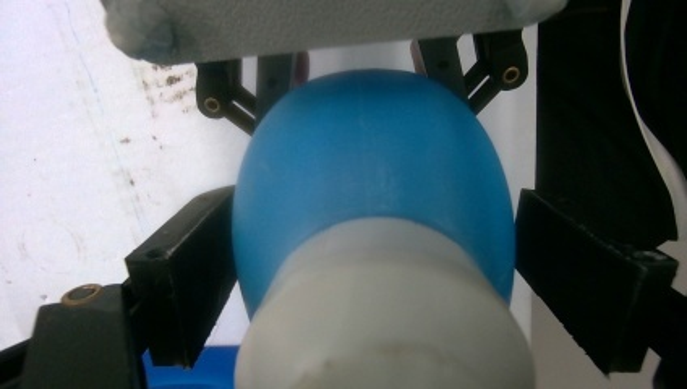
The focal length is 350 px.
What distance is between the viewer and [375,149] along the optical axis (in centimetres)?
7.4

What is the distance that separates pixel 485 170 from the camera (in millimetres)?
78

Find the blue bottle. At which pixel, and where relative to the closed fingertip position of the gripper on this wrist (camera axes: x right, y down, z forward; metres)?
(373, 201), offset (-0.004, -0.006, -0.044)

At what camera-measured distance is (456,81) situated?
0.093 m

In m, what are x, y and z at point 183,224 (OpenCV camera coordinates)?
(-0.038, 0.007, 0.082)

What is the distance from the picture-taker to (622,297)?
2.61 inches

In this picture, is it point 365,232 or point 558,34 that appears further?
point 558,34

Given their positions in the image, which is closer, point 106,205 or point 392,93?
point 392,93

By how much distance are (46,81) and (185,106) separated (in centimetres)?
10.4

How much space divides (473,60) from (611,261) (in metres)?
0.182

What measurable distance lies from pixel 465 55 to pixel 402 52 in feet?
0.129

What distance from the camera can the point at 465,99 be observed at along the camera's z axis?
9.7cm

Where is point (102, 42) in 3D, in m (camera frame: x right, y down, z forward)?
(-0.165, -0.104, 0.239)

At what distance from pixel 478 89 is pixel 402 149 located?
0.039 m

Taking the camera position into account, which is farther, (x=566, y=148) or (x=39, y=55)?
(x=566, y=148)

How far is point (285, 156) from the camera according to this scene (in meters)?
0.078

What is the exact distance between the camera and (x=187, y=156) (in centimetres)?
25.7

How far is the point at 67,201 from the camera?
0.278 m
